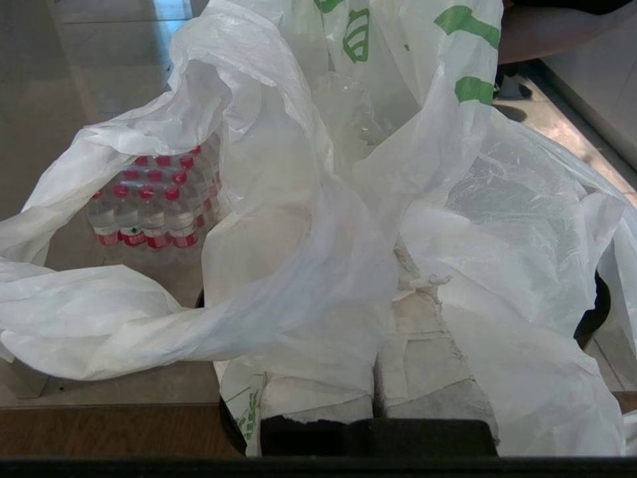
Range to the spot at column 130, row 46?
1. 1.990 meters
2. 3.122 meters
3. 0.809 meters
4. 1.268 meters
1
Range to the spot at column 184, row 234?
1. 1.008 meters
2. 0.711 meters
1
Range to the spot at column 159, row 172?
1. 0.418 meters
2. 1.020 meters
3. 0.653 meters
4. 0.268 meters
2
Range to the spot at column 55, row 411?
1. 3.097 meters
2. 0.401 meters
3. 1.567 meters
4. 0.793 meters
4
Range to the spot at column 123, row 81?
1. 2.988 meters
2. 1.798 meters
2
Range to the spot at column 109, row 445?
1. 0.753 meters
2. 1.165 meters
1
